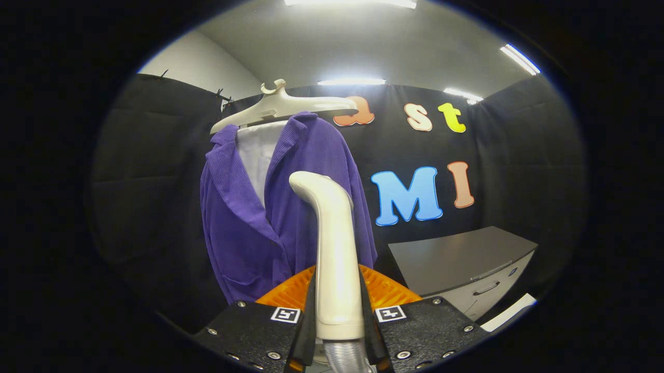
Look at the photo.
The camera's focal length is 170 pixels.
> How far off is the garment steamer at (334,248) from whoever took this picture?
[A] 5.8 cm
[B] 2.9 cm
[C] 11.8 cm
C
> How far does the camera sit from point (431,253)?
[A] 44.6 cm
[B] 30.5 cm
A
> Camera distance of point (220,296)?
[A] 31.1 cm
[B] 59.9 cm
B
